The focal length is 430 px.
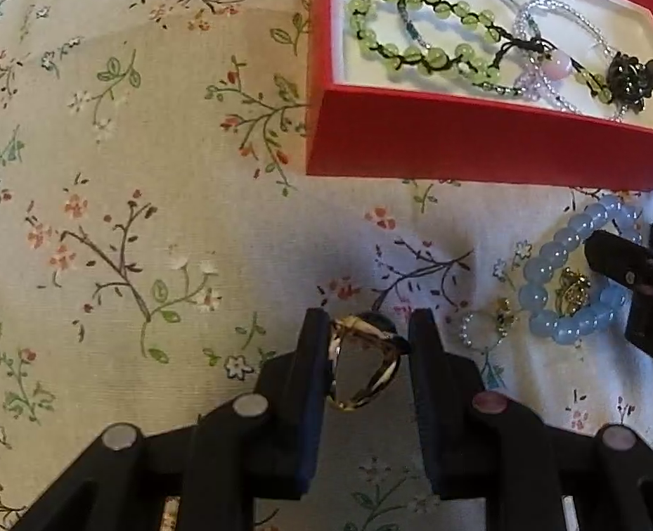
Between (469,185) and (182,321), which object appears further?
(469,185)

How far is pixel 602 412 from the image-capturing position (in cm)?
14.8

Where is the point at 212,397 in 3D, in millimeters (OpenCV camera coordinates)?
(-38, 44, 136)

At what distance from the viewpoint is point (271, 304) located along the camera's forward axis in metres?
0.143

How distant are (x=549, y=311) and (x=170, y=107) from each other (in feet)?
0.558

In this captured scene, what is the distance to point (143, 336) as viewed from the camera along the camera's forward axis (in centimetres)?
13.7

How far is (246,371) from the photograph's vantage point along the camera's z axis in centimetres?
13.9

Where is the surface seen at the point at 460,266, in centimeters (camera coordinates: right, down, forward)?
(4.9, 0.1, 15.5)

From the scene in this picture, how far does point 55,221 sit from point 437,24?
0.159m

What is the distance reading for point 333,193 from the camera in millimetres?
153

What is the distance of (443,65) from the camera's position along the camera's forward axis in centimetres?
12.1

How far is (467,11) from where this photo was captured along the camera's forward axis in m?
0.125

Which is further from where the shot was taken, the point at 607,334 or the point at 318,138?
the point at 607,334

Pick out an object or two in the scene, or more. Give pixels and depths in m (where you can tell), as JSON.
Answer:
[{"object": "red box", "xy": [498, 155], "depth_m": 0.138}, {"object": "gold ring", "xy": [360, 370]}, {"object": "bed", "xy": [104, 124], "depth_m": 0.149}]

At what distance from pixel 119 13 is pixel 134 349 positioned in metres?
0.144

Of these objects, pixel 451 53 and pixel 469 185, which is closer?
pixel 451 53

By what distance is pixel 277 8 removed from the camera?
16.1cm

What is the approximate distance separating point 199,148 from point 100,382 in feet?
0.299
